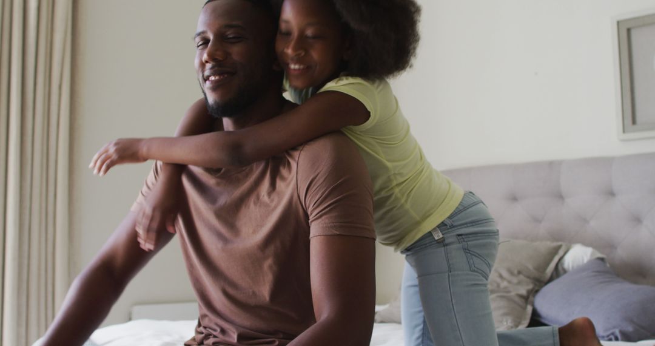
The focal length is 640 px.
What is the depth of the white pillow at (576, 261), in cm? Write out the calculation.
Endpoints: (548, 280), (606, 262)
True size ≈ 23.4 cm
Apparent size = √((606 − 548)² + (280 − 262)²) = 61 px
Depth = focal length × true size / apparent size = 640 × 23.4 / 61 = 245.5 cm
